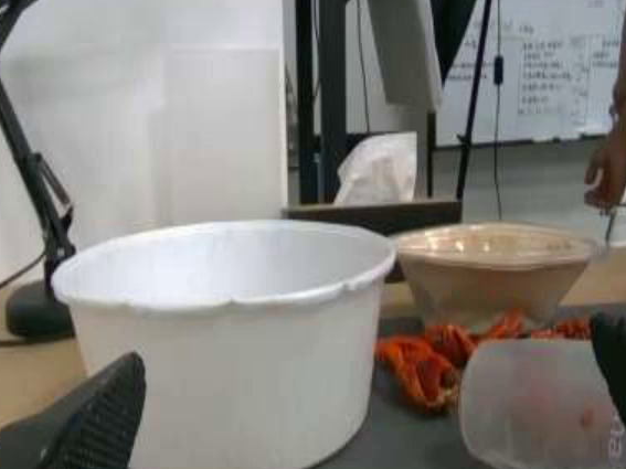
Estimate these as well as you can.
- What is the distance between pixel (589,88) and pixel (592,117), measured point to point? Report lengths in centimeters.
= 10
- What is the distance between pixel (563,13) and the whiteboard at (562,22), measured point to point? Report lengths in centimeters.
= 3
- What is the distance between pixel (568,31) and pixel (528,428), measured point to point? Report lengths in centimeters.
= 246
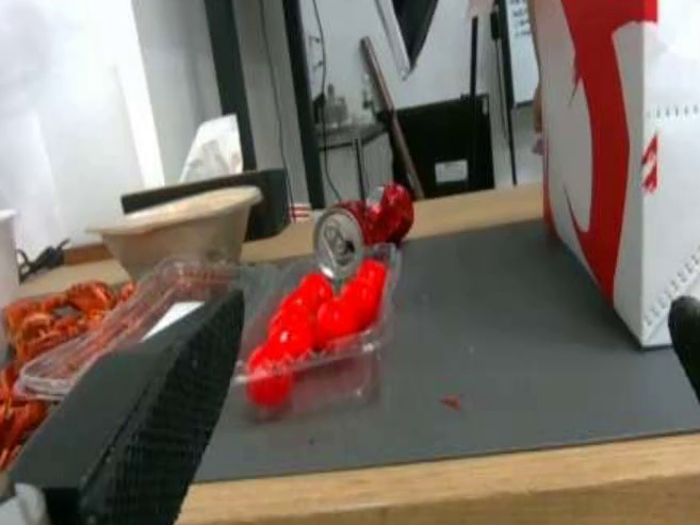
- What is the distance between the red soda can at (356,224) and the shallow beige bowl at (181,228), measured point to point? Report lengths in centimeters.
= 18
- What is the distance between pixel (523,397) and pixel (455,50), measured point to point? Report lengths in centimeters.
= 262
- What is the distance between pixel (291,293) and pixel (1,262), measured point to point? Report lengths in centimeters.
= 35
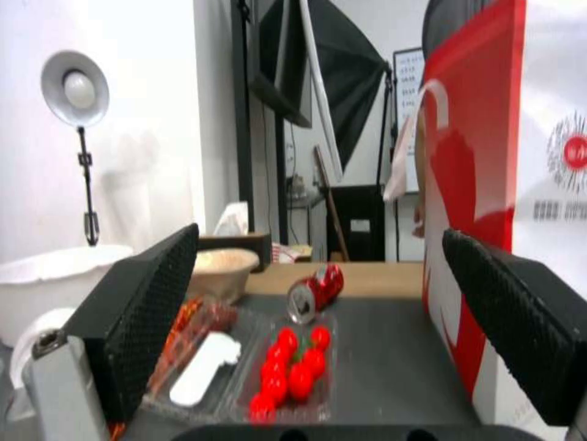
- What is the distance between the red soda can at (315,292) and pixel (115,387), measured point to point? Report lengths in centimeters.
= 46
- What is the distance between pixel (336,223) and pixel (106,173), measured point to point? Report lengths in centimeters.
= 206
- What is the distance between pixel (462,102) and pixel (145,280), measured point to point? Report lengths in centimeters.
= 30
